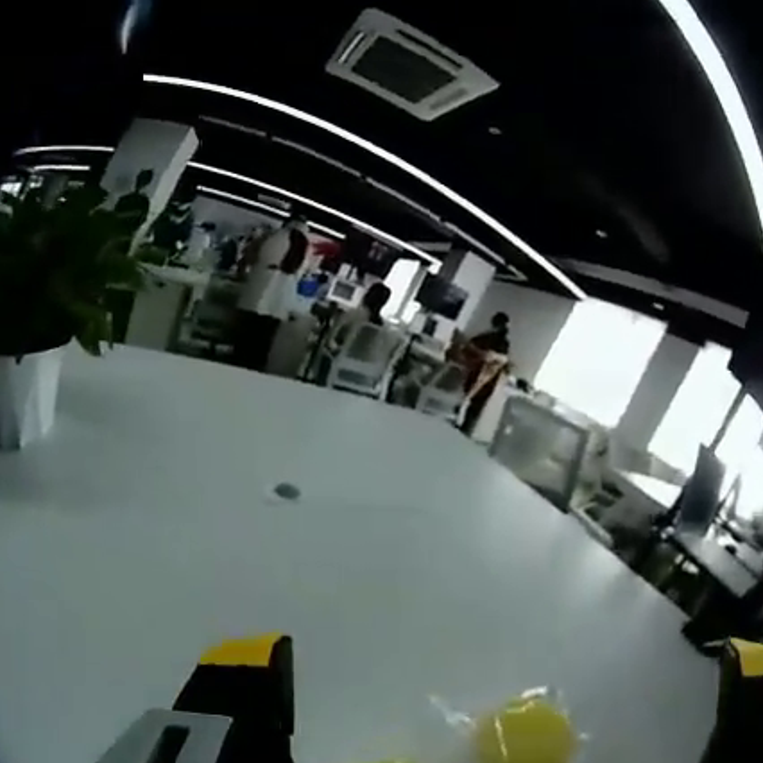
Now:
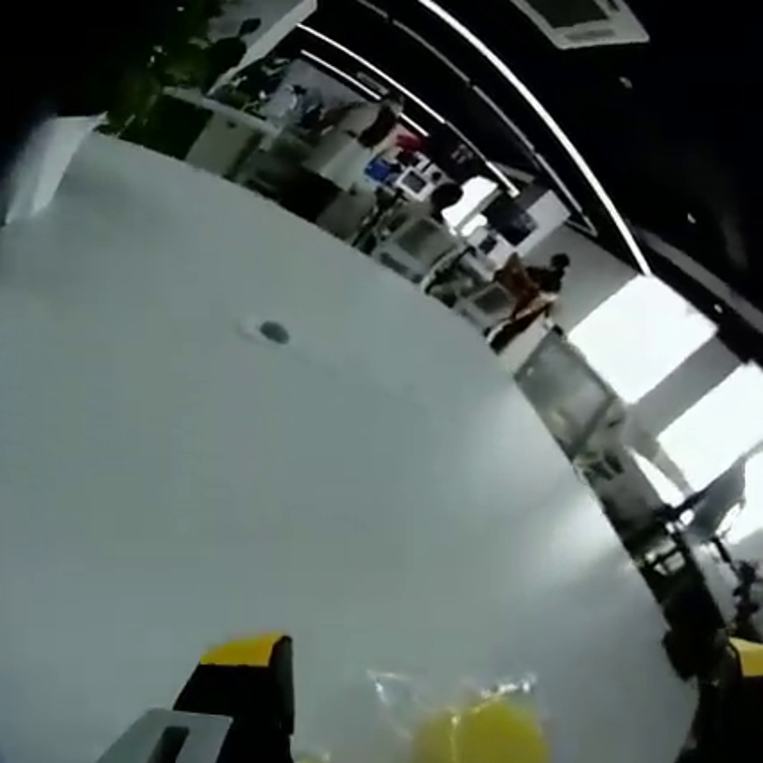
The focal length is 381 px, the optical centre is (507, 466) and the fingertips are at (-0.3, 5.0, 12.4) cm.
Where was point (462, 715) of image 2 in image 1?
[502, 715]
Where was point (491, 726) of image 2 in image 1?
[525, 720]
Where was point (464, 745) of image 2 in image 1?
[508, 735]
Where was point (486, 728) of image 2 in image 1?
[521, 721]
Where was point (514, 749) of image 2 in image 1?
[546, 733]
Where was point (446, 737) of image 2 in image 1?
[494, 731]
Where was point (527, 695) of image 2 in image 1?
[547, 697]
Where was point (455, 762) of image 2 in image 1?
[504, 748]
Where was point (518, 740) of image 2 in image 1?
[548, 727]
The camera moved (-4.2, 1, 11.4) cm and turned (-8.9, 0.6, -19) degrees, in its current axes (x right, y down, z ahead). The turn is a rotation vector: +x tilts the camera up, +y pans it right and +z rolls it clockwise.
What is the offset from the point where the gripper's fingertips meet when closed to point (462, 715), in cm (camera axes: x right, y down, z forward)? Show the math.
In image 1: (502, 715)
Lens distortion: too large to triangulate
Depth by eye ≈ 18.2 cm
Right of the camera ≈ -2.5 cm
Down from the camera ≈ 14.2 cm
Offset = (right, down, depth) - fingertips = (-2.5, 14.2, 18.2) - (-0.3, 5.0, 12.4) = (-2.2, 9.2, 5.8) cm
Would the fingertips close on that exact spot? no
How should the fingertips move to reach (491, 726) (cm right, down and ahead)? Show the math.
In image 1: (525, 720)
Lens distortion: too large to triangulate
Depth by eye ≈ 18.3 cm
Right of the camera ≈ -0.9 cm
Down from the camera ≈ 15.1 cm
Offset = (right, down, depth) - fingertips = (-0.9, 15.1, 18.3) - (-0.3, 5.0, 12.4) = (-0.6, 10.1, 5.9) cm
Would the fingertips close on that exact spot? no
